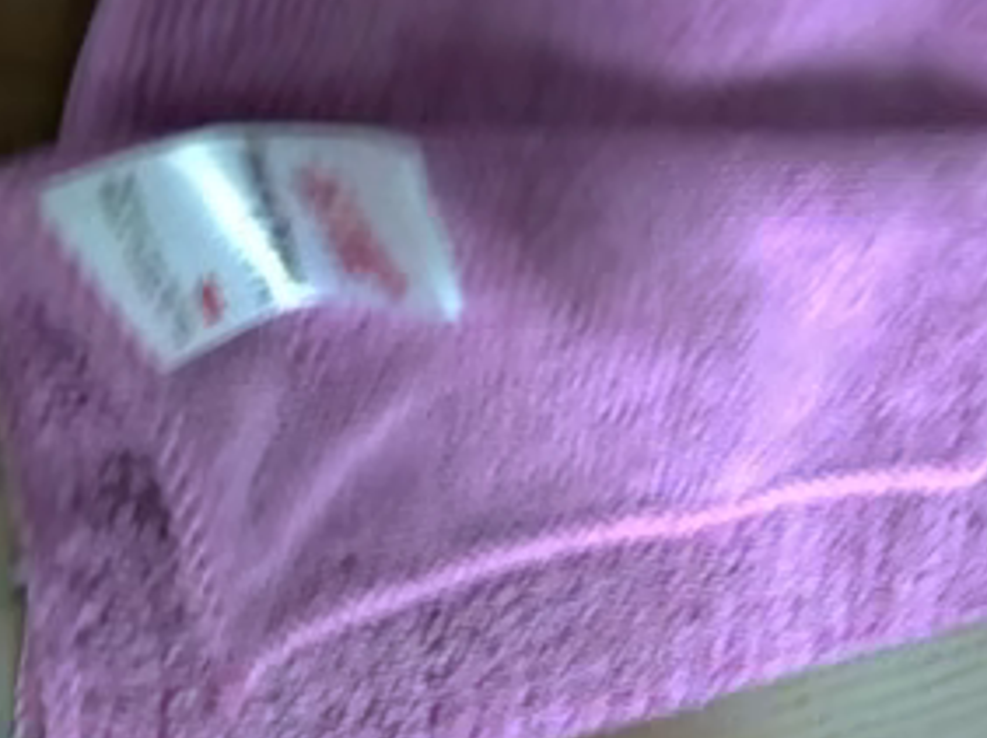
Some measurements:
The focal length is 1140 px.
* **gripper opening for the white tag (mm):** 20
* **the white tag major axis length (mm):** 37
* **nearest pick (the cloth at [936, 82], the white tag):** white tag
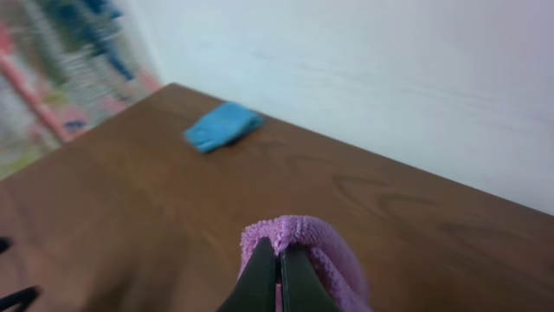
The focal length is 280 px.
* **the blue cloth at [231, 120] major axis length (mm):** 162
